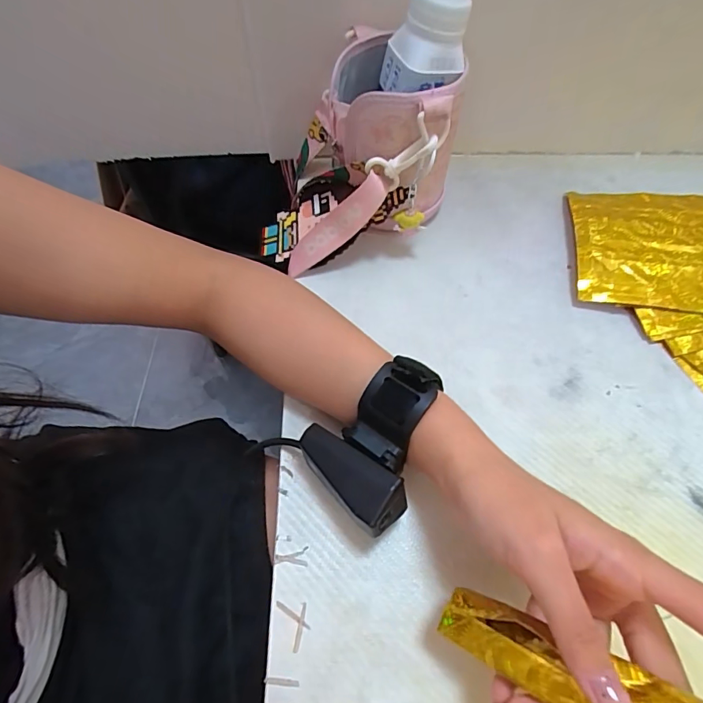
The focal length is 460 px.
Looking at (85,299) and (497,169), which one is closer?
(85,299)

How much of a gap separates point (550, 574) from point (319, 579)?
0.14 meters

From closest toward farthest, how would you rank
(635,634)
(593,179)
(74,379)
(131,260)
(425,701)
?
1. (635,634)
2. (425,701)
3. (131,260)
4. (593,179)
5. (74,379)

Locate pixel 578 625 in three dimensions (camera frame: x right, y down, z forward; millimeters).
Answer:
(88, 106, 179)

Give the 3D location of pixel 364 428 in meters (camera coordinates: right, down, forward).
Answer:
(0.008, 0.045, 0.270)

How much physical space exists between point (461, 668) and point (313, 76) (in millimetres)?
417

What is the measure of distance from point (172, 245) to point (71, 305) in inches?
2.99

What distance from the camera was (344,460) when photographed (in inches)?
10.44

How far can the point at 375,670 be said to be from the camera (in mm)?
246

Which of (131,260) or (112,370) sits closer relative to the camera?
(131,260)

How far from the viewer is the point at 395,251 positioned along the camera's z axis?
1.304ft

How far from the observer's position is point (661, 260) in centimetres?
35.9

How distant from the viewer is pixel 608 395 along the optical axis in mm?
327

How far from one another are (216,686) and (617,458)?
37.5cm

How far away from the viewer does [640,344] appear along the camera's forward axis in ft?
1.14

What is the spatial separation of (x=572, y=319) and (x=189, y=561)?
0.38 metres

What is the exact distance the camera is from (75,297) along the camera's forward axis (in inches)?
9.97

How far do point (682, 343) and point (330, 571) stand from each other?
302mm

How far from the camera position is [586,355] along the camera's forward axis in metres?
0.34

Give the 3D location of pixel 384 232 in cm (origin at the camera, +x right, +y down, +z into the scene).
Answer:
(2.9, -10.7, 40.4)

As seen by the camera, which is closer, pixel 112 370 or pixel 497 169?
pixel 497 169

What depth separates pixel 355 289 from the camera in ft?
1.25

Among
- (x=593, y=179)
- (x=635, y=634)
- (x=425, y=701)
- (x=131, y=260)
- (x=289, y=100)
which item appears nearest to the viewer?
(x=635, y=634)
